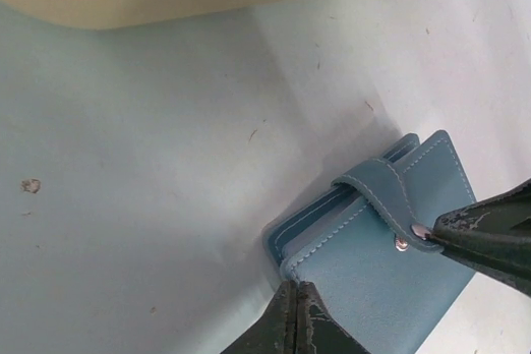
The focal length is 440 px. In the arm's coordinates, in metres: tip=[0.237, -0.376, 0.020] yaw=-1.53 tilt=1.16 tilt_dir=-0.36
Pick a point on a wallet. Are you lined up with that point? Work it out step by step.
Wallet: pixel (349, 244)
Where the gripper would land if lowered straight down: (297, 290)
Gap right in the picture ≈ 0.022 m
Gap up in the picture ≈ 0.017 m
Picture right, in the arm's axes = (cos(yaw), sin(yaw)) = (cos(-1.53), sin(-1.53)) = (0.041, -0.999)
Picture up, in the arm's axes = (-sin(yaw), cos(yaw)) = (0.999, 0.041)
Move = gap right × picture right + gap up × picture up = 0.022 × (0.041, -0.999) + 0.017 × (0.999, 0.041) = (0.018, -0.021) m
Goal = tip + move = (0.237, -0.376) + (0.018, -0.021) = (0.255, -0.397) m
Distance to move = √(0.018² + (-0.021)²) = 0.028 m
Lined up (within 0.02 m)? 0.028 ≥ 0.02, so no
